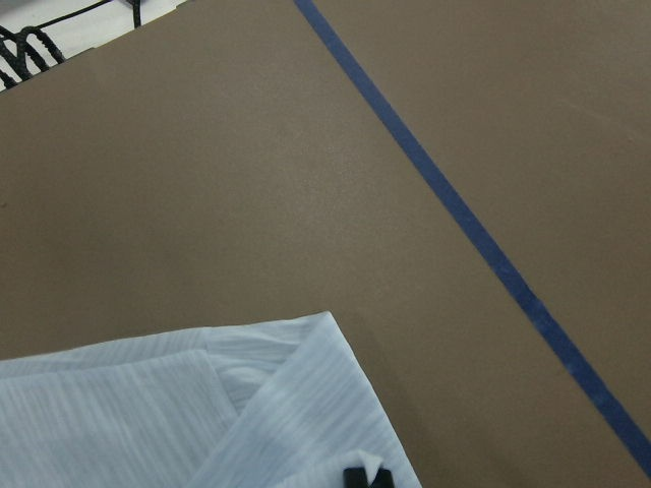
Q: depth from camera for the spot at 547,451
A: 19.5 cm
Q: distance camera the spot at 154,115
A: 27.5 cm
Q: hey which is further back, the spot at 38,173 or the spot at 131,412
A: the spot at 38,173
